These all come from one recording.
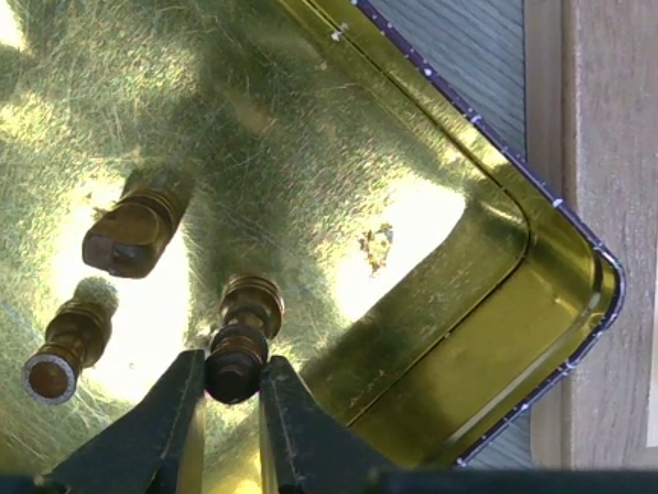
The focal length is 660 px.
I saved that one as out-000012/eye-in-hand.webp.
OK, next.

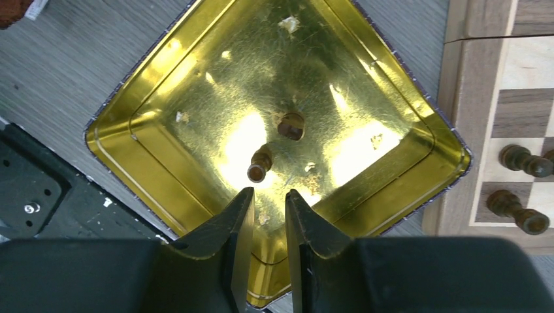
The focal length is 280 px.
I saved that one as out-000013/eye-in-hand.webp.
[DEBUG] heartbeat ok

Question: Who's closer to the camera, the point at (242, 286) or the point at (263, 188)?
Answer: point at (242, 286)

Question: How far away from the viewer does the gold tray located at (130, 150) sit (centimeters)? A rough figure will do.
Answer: 20

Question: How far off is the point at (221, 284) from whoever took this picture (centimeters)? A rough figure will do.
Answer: 6

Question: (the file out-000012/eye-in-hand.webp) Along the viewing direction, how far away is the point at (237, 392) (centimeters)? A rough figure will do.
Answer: 14

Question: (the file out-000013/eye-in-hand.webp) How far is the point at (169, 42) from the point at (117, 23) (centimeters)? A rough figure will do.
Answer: 7

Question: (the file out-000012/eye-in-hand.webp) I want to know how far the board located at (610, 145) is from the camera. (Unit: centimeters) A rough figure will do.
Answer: 16

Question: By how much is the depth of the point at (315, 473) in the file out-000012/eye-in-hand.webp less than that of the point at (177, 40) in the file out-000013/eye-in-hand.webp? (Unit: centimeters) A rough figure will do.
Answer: 9

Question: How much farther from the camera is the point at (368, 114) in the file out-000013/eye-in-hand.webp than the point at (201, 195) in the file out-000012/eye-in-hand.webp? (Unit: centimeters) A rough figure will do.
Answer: 3

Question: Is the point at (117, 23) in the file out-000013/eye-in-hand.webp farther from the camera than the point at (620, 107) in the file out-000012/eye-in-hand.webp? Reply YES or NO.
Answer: YES

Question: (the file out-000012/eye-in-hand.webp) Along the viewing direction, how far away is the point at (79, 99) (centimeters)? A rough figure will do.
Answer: 16

